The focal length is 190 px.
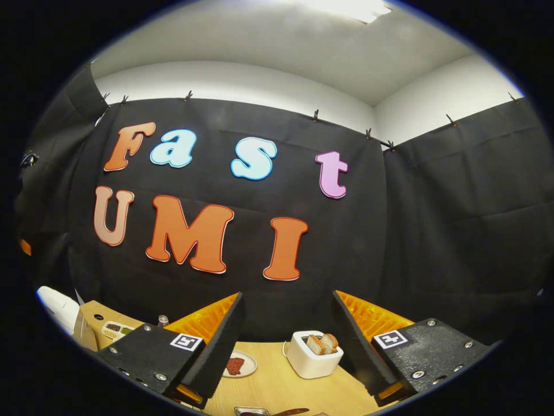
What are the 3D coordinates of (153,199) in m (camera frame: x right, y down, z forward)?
(-0.558, -0.046, 0.707)

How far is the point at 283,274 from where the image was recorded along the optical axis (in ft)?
2.562

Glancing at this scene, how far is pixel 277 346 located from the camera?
60.7 cm

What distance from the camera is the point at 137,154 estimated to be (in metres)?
0.718

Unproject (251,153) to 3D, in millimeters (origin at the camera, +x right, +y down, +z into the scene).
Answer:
(-126, -299, 859)

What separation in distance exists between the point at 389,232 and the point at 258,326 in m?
0.934

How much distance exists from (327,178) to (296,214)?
28.4cm

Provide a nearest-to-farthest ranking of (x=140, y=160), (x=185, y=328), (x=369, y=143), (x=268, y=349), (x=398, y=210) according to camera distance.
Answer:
1. (x=185, y=328)
2. (x=268, y=349)
3. (x=140, y=160)
4. (x=398, y=210)
5. (x=369, y=143)

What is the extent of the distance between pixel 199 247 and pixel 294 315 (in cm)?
56.4

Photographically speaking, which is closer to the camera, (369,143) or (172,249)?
(172,249)

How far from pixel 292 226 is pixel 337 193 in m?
0.329

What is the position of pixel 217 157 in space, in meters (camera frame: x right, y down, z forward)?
(-0.282, -0.271, 0.821)

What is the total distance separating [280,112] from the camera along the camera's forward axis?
38.31 inches

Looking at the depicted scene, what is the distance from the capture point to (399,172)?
1040mm

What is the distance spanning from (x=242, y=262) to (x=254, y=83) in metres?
1.890

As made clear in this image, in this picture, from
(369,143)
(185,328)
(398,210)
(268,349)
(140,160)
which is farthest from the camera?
(369,143)

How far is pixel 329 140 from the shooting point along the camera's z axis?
1.025m

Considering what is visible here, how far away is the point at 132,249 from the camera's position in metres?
0.645

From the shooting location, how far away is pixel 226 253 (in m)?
0.747

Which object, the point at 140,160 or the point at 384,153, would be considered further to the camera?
the point at 384,153

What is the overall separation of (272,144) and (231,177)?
29.1 centimetres

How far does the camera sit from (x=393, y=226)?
95.0 centimetres

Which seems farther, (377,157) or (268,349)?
(377,157)
